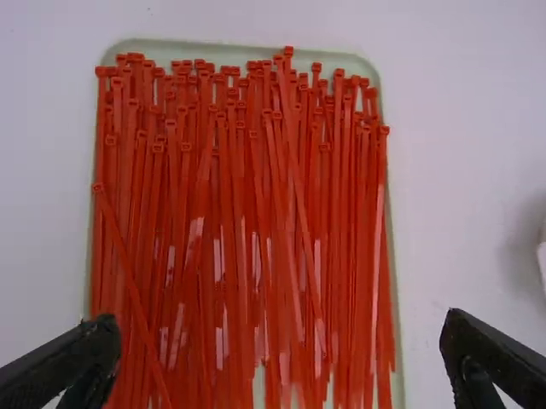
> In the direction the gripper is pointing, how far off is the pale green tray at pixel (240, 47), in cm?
28.9 cm.
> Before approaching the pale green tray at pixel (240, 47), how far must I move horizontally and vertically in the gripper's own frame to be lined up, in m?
0.040 m to the left, 0.071 m up.
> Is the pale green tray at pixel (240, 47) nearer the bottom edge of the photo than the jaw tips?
No.
